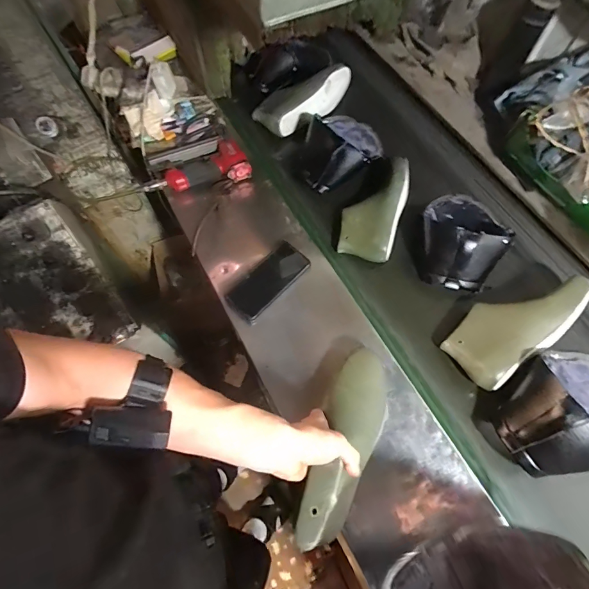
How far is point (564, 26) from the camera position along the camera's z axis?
803 mm

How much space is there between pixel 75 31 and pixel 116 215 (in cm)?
118.0

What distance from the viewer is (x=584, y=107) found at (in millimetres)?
723

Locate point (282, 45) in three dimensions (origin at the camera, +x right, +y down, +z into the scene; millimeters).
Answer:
(-34, -750, 1100)

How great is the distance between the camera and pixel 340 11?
101.1 centimetres

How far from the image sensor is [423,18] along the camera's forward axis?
1.19 meters

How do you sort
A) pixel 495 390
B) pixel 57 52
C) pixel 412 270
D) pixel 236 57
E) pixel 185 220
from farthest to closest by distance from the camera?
pixel 57 52 → pixel 236 57 → pixel 185 220 → pixel 412 270 → pixel 495 390

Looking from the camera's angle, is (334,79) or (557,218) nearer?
(557,218)

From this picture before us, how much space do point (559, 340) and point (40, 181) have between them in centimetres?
131.7

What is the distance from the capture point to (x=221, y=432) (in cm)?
39.0

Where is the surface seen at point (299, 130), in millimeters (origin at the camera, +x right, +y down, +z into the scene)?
(15, -457, 1018)

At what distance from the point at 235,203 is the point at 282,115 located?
314mm

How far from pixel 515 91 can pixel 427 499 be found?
35.78 inches

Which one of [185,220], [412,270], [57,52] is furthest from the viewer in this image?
[57,52]

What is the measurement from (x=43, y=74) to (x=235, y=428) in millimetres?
1158

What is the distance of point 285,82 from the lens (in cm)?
118.1

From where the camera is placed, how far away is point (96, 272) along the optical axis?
85.9 cm

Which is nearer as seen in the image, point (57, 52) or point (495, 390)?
point (495, 390)

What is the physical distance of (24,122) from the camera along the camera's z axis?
95.2 cm

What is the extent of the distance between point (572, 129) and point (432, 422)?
64.1 centimetres

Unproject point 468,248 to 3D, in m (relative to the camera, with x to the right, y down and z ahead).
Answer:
(0.328, -0.087, 0.685)

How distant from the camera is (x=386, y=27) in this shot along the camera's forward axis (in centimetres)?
118.8

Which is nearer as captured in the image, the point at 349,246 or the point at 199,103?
the point at 349,246
